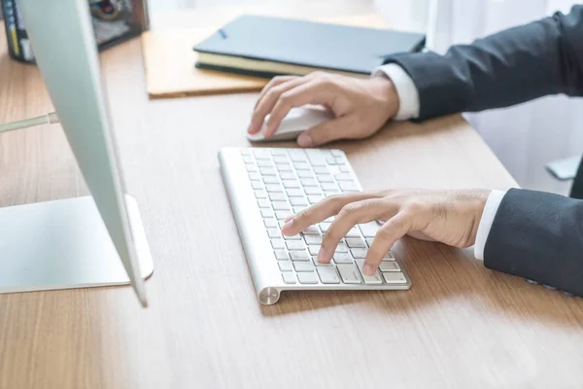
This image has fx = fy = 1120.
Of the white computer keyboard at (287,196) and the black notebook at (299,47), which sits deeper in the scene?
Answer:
The black notebook.
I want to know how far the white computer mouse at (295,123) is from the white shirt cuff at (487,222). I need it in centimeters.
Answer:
roughly 29 cm
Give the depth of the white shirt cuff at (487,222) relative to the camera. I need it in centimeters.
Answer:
The white shirt cuff at (487,222) sits about 108 cm away.
